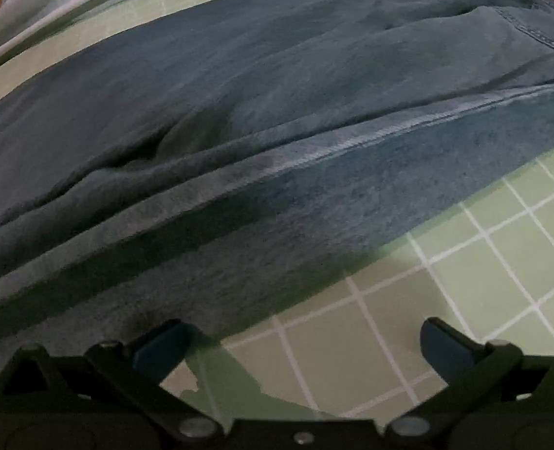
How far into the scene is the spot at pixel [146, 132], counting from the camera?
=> The camera is 22.2 centimetres from the spot at pixel [146, 132].
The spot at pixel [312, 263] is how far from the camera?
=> That's 16.0 centimetres.
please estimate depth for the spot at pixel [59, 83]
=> The depth is 30.4 centimetres.
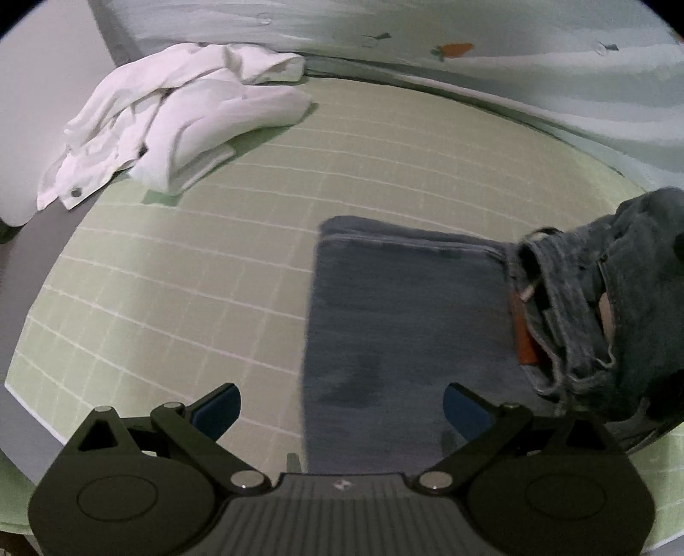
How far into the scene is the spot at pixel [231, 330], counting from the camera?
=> The camera is 25.8 centimetres from the spot at pixel [231, 330].
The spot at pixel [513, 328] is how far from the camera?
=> That's 25.1 centimetres.
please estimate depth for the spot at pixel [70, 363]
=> The depth is 23.2 centimetres.
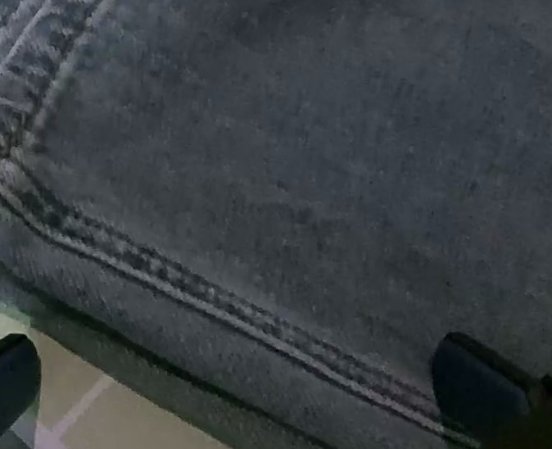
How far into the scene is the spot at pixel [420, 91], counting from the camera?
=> The camera is 17.1 centimetres from the spot at pixel [420, 91].
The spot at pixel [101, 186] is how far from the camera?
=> That's 14.8 centimetres.
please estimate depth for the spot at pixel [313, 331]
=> The depth is 14.8 centimetres.
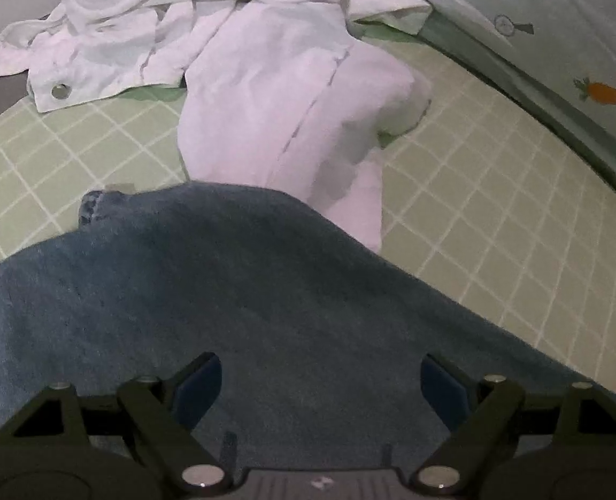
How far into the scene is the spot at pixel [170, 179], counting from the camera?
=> The camera is 28.3 centimetres from the spot at pixel [170, 179].
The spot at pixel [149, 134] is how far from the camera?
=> That's 29.8 centimetres.
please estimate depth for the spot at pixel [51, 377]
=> The depth is 18.1 centimetres.
